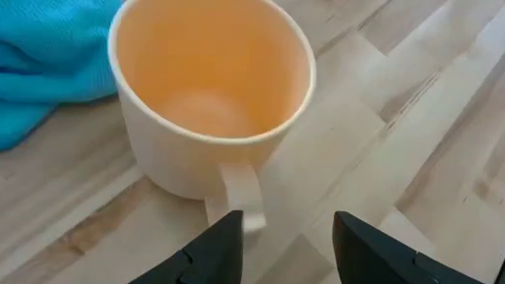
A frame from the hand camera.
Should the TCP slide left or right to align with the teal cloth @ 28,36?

left

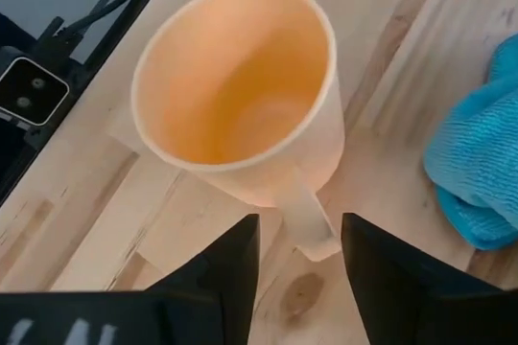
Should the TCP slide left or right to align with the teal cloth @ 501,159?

right

